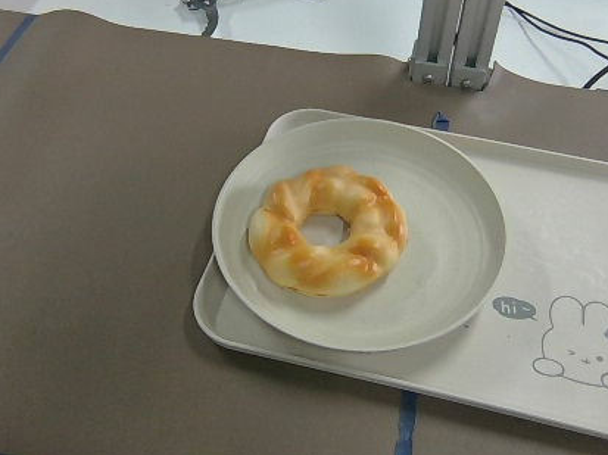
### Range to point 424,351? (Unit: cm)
42.8cm

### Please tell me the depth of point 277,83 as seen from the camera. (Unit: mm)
594mm

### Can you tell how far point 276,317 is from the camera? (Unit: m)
0.429m

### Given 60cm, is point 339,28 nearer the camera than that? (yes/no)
no

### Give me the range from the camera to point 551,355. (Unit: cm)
42.7cm

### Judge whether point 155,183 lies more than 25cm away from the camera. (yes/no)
yes

